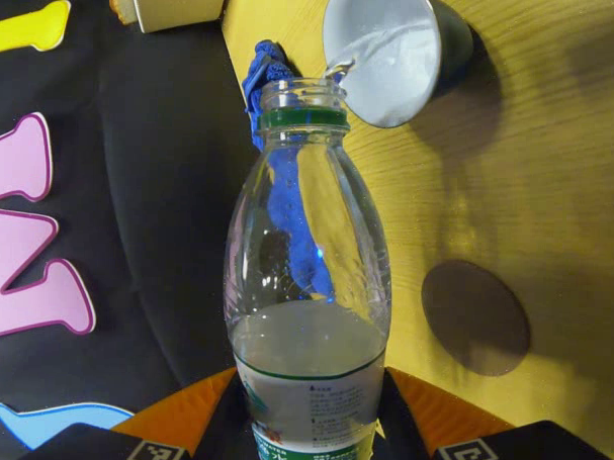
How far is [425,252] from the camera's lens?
0.209m

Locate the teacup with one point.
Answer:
(389,47)

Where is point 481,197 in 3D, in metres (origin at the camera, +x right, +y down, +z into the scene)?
(0.089, -0.018, 0.149)

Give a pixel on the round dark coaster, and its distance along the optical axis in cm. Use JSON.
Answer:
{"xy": [476, 317], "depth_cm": 17.5}

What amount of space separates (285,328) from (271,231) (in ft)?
0.106

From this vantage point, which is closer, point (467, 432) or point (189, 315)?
point (467, 432)

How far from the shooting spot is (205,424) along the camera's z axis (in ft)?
0.272

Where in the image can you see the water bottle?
[308,300]

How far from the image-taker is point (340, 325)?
0.092m

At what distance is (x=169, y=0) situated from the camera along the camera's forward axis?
0.376 meters

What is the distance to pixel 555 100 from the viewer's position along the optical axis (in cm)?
8.8

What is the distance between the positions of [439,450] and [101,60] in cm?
65.2

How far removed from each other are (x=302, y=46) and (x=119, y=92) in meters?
0.334

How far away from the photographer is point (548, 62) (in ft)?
0.265

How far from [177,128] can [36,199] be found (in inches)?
10.13

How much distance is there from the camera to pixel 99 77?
1.327ft

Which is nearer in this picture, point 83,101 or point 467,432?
point 467,432

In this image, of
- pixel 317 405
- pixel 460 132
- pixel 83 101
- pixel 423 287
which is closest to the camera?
pixel 317 405

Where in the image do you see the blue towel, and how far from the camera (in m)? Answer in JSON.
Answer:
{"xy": [262, 69], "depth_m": 0.299}

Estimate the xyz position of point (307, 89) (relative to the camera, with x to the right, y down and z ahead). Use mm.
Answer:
(0, -46, 87)

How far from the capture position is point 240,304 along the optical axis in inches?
3.81
